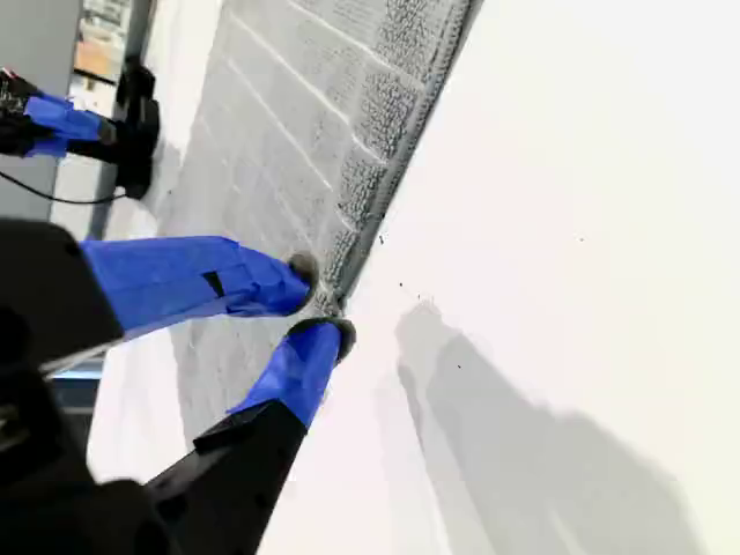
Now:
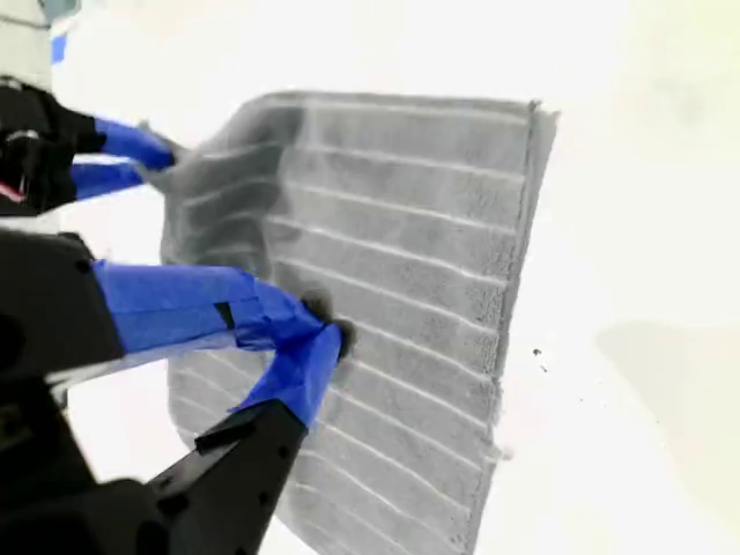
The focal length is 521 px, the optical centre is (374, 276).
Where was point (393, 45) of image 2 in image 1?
out of view
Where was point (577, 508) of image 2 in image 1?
[360, 434]
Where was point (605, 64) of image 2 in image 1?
out of view
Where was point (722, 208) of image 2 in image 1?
out of view
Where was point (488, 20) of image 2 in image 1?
out of view
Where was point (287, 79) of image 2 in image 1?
out of view
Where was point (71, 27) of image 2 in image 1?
out of view
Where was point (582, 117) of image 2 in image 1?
out of view
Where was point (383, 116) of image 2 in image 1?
out of view
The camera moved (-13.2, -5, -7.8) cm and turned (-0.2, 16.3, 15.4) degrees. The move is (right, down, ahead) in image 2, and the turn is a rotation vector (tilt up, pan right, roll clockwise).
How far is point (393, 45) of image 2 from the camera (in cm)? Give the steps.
Match in image 1: out of view, so can't triangulate
Depth by eye: about 28.9 cm
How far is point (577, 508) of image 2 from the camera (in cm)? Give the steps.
Match in image 1: (360, 434)
Lens distortion: small
With the camera's turn undone = (360, 434) rotated by (0.2, -16.3, -15.4) degrees = (253, 456)
Disparity in x = 253 - 577 = -324 px
Pixels from centre = 253 - 374 = -121 px
Depth = (focal length * move right - pixels from centre * move ahead) / disparity = (521 * (-13.2) - (-121) * (-7.8)) / (-324) = (-6877.2 - 943.8) / (-324) = -7821 / (-324) = 24.1 cm
